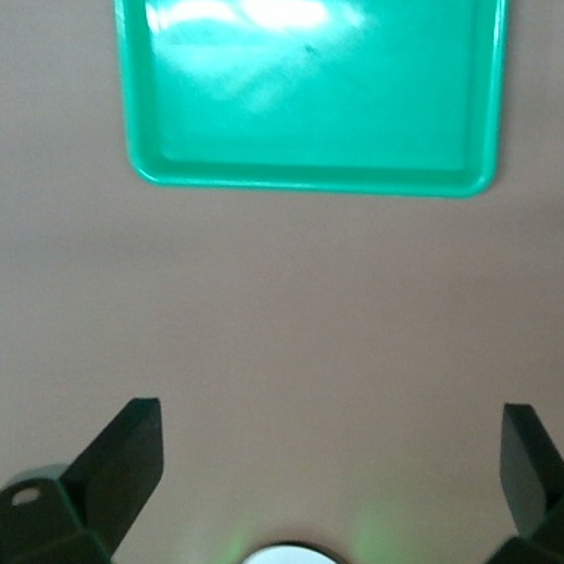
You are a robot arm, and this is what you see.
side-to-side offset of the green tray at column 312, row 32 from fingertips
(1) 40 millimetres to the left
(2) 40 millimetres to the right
(1) 40 millimetres to the left
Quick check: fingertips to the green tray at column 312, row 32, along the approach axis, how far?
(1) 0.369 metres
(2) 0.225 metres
(1) 0.369 metres
